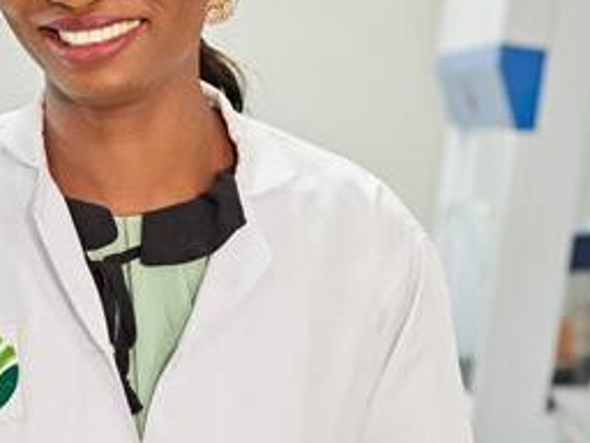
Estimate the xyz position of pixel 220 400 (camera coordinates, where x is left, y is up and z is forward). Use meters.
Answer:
(0.06, -0.14, 1.28)

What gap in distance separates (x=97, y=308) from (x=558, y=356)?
2.45m

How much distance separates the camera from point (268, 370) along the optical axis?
130cm

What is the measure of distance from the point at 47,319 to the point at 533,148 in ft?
7.63

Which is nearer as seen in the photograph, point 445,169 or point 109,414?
point 109,414

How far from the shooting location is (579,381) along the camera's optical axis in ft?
11.8

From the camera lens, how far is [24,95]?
3.39 meters

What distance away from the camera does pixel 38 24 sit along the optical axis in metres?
1.20

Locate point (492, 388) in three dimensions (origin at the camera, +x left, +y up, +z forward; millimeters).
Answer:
(-444, -377, 3590)

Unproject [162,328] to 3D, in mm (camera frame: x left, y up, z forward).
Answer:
(110, -89, 1321)

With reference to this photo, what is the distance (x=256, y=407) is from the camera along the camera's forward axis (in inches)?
50.9

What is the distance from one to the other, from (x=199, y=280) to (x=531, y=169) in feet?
7.36

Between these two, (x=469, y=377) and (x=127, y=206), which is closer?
(x=127, y=206)

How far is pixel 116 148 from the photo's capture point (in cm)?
132

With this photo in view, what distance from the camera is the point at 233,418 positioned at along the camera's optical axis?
4.21 ft

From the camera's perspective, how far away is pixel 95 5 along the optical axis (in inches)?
46.6

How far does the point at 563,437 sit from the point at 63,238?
2.16 metres

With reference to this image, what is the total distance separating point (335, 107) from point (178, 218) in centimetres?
356

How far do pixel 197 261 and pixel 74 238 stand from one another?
11cm

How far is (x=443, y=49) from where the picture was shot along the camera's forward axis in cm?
415
